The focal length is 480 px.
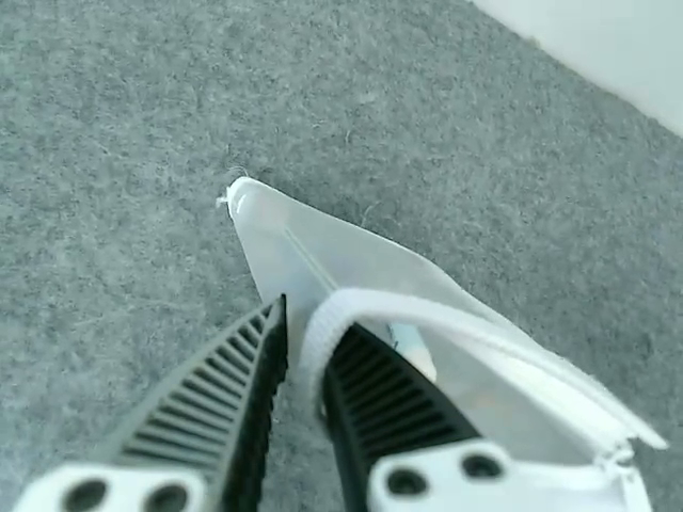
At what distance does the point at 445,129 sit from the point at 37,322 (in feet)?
0.938

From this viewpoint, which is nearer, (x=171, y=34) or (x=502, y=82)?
(x=171, y=34)

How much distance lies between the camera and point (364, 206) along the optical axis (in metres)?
0.321

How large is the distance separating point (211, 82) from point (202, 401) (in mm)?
261

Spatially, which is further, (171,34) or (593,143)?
(593,143)

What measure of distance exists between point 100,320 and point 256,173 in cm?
12.3

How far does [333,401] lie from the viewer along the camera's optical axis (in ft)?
0.324

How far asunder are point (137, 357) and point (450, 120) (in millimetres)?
265

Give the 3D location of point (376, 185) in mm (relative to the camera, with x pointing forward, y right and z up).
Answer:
(326, 23, 53)

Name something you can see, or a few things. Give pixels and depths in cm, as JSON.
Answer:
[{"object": "grey carpet", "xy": [117, 128], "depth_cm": 28.1}]

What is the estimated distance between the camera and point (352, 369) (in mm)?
103

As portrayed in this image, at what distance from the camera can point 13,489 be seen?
23.3 centimetres

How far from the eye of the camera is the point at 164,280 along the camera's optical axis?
27.3 centimetres

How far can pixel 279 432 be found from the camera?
0.907ft

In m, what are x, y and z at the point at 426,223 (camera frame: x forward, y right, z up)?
(0.333, 0.058, 0.027)

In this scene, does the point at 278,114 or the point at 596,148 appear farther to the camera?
the point at 596,148

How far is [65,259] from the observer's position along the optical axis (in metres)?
0.260

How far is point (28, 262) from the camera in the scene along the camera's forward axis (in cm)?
25.4
